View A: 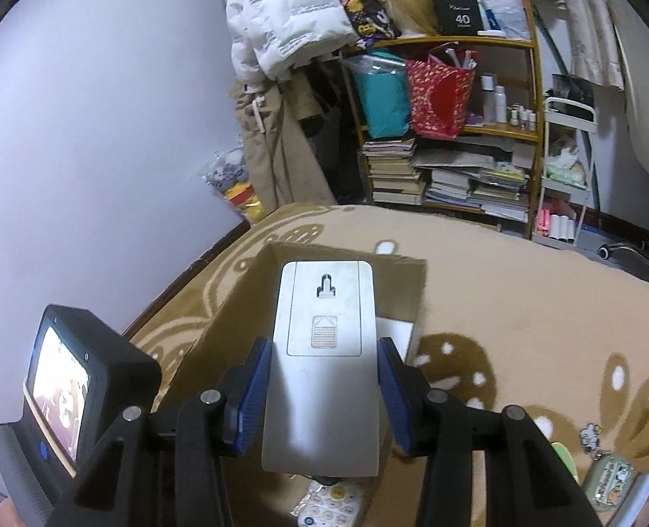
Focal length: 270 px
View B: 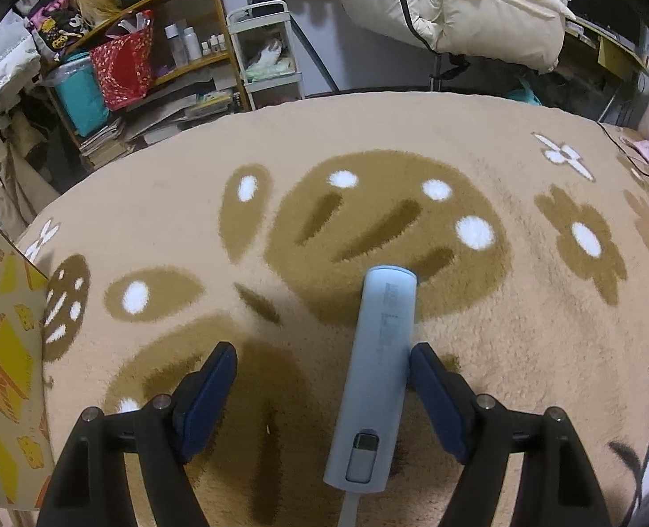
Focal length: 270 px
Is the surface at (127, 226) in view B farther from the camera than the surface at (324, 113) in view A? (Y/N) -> N.
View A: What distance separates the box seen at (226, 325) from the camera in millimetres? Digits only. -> 204
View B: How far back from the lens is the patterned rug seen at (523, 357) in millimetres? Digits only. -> 119
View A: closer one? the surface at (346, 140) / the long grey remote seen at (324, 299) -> long grey remote seen at (324, 299)
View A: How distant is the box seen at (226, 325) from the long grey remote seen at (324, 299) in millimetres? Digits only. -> 111
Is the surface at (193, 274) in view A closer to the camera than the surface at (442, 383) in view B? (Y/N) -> N.
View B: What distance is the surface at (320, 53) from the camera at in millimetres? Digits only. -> 926
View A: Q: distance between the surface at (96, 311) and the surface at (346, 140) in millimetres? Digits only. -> 1284
